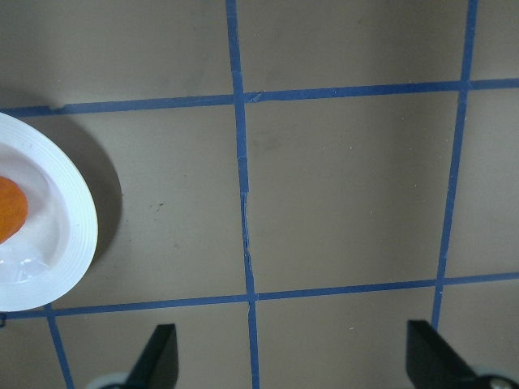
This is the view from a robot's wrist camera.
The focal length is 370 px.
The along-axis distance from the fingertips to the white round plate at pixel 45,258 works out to 0.25 m.
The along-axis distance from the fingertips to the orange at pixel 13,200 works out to 0.22 m.
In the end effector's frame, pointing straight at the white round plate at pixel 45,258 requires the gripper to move down.
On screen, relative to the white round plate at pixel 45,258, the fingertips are lower.
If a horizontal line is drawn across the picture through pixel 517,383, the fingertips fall above it.
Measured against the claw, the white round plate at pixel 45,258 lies left.
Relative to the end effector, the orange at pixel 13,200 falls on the left.
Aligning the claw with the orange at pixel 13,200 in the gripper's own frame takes 0.26 m left and 0.03 m up.
